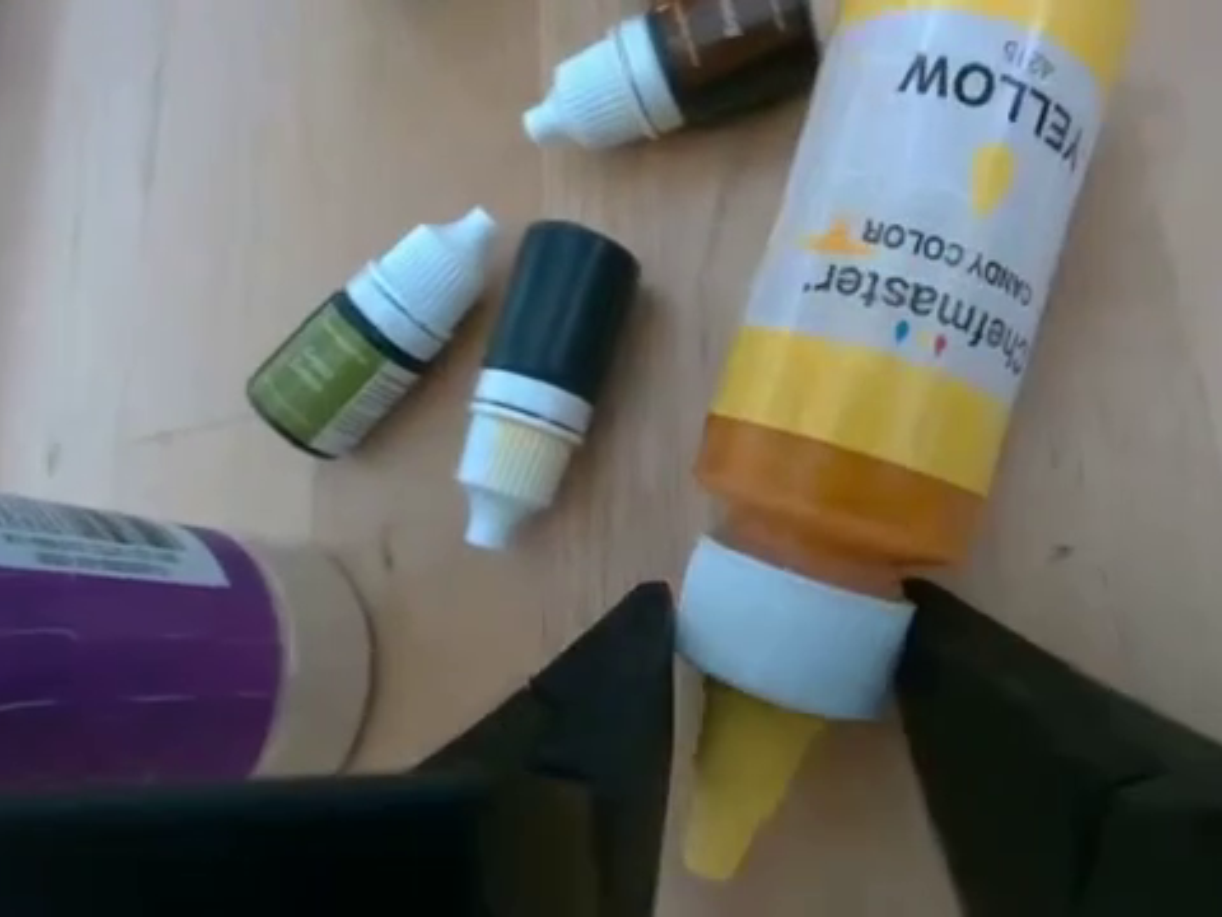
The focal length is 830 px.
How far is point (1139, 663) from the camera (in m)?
0.099
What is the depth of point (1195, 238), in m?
0.108
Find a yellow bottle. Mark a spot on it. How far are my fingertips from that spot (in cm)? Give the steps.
Where the fingertips would meet: at (786, 611), depth: about 11.0 cm
Yellow bottle: at (882, 352), depth: about 8.2 cm
Ahead = object depth - fingertip depth = 8.2 - 11.0 = -2.8 cm
Right of the fingertips: about 0.7 cm
Down from the fingertips: about -3.0 cm
Total distance = sqrt(ahead^2 + right^2 + down^2) = sqrt((-2.8)^2 + 0.7^2 + (-3.0)^2) = 4.2 cm
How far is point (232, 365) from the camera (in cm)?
15.5
